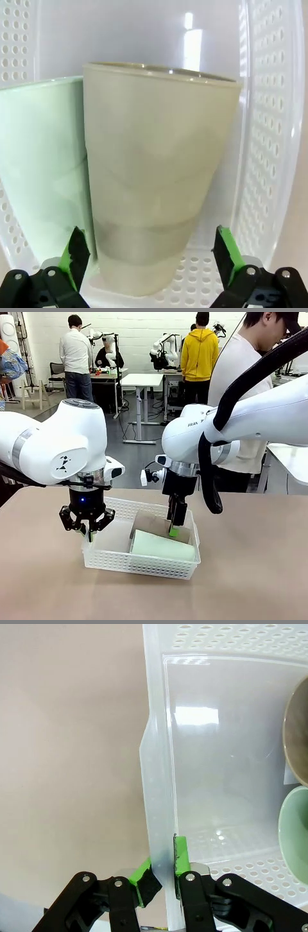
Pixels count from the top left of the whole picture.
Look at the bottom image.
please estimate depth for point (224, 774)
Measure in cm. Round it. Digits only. 23
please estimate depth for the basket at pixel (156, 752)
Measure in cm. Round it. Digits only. 11
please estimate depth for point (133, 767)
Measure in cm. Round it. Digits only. 24
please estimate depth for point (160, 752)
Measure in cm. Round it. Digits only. 11
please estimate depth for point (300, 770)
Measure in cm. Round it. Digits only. 16
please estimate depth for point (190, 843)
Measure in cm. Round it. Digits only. 25
